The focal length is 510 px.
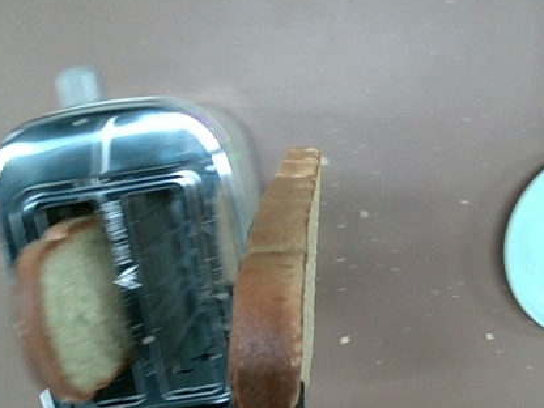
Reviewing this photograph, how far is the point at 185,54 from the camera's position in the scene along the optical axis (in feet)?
1.559

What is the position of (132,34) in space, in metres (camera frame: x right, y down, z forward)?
(-0.127, -0.155, 0.474)

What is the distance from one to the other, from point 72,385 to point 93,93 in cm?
19.3

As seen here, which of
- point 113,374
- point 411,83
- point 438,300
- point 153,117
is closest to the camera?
point 153,117

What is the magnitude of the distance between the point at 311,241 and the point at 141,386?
0.217 meters

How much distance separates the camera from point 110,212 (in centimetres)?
31.7

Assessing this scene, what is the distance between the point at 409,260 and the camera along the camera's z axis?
1.642 feet

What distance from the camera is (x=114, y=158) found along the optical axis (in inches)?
12.16

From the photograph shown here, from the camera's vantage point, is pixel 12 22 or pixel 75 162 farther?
pixel 12 22

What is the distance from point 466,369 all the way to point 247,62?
0.383m

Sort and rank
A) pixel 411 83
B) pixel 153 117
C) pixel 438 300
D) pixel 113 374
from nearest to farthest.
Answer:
1. pixel 153 117
2. pixel 113 374
3. pixel 411 83
4. pixel 438 300

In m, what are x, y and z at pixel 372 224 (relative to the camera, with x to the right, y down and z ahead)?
(0.099, 0.020, 0.496)

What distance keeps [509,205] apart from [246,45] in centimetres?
29.8

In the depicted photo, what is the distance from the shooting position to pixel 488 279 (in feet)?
1.644

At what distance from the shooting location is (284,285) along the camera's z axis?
0.438 feet

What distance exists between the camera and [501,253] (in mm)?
496

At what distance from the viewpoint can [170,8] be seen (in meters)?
0.469

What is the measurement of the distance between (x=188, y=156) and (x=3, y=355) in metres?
0.363

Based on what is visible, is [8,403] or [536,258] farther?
[8,403]

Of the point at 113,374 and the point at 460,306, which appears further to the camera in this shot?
the point at 460,306

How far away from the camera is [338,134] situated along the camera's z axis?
48.3 cm

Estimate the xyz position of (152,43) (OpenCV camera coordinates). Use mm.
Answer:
(-109, -147, 475)

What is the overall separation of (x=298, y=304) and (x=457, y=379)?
46.0cm
